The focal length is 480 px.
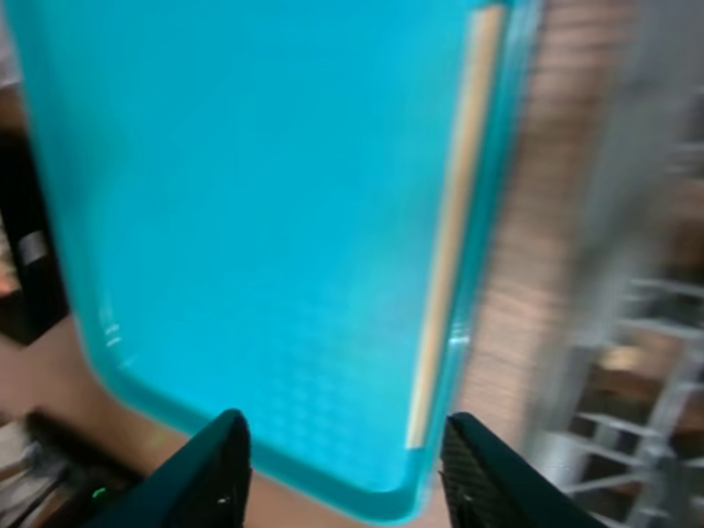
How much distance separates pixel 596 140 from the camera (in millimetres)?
189

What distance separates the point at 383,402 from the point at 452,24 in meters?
0.212

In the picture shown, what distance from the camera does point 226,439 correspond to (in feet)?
0.260

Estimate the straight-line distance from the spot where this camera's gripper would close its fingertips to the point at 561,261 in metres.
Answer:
0.157

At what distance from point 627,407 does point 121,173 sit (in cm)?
32.3

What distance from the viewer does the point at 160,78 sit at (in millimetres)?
268

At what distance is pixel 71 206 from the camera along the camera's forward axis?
0.346 m

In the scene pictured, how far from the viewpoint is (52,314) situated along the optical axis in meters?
0.399

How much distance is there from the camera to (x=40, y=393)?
521 millimetres

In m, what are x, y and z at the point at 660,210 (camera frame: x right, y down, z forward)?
(0.121, -0.021, 0.188)

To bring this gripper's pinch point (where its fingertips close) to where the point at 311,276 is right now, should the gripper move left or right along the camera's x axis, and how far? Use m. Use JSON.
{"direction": "left", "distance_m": 0.022}

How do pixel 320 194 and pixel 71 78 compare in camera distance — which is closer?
pixel 320 194

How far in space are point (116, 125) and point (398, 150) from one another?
19.0cm

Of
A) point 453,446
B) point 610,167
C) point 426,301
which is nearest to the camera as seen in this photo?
point 453,446

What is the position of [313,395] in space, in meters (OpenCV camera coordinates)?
(-0.026, 0.089, 0.322)

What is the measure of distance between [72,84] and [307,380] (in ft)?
0.805

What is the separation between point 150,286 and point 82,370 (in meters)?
0.174

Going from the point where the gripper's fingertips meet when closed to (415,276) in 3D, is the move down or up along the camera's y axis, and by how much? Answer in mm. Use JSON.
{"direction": "up", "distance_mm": 28}

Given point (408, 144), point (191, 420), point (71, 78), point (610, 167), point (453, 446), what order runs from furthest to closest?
point (191, 420) > point (71, 78) > point (408, 144) > point (610, 167) > point (453, 446)

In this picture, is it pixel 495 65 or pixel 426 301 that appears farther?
pixel 426 301

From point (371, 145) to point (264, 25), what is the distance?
0.256ft

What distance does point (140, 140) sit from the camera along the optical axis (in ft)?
0.968

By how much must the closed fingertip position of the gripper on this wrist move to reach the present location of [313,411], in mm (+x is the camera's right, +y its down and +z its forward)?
(-25, 67, 233)

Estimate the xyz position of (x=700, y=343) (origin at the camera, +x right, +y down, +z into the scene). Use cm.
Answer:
(13.5, 3.1, 18.4)

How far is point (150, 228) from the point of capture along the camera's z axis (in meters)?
0.325

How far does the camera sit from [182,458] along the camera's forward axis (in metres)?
0.071
